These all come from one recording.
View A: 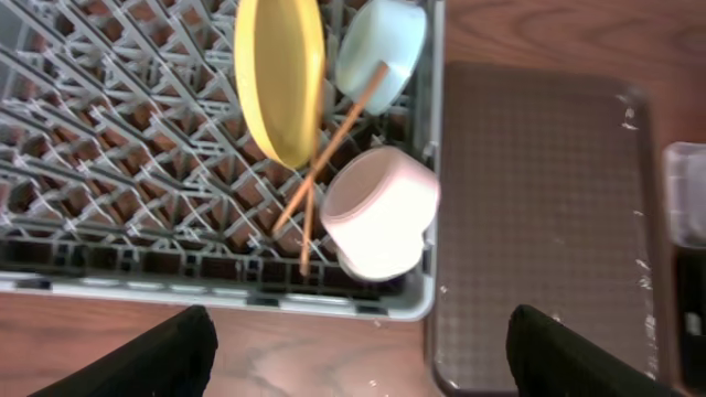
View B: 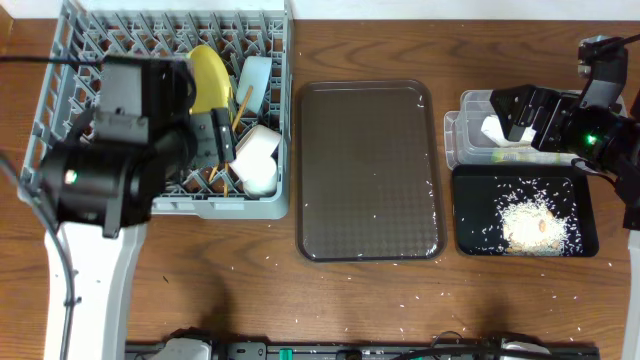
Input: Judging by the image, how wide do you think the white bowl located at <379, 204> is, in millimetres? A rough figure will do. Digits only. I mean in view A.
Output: 111
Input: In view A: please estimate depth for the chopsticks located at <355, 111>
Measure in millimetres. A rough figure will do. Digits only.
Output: 339
